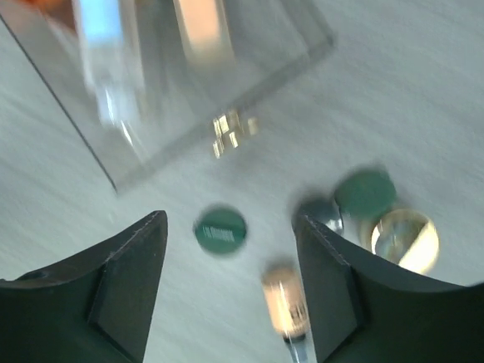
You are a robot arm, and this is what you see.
- Would the bottle near (104,2) lead if the dark green round disc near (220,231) and the bottle near (104,2) got reeled in toward the camera together?
(A) no
(B) yes
- B
- Would a stick that only spans the distance from the camera to the dark green round disc be long enough to touch the bottle near (104,2) from the camera?
(A) no
(B) yes
- B
- If the bottle near (104,2) were reflected across the gripper in the camera view, which side of the gripper would it end up on, right or left?
(A) left
(B) right
- B
- Tap the dark green round disc on its side nearest the bottle near (104,2). Does it scoot right or left as the camera sees it?
(A) left
(B) right
- B
- If a printer prints this photo starting from its top edge, which of the bottle near (104,2) or the dark green round disc gets printed first?
(A) the dark green round disc
(B) the bottle
- B
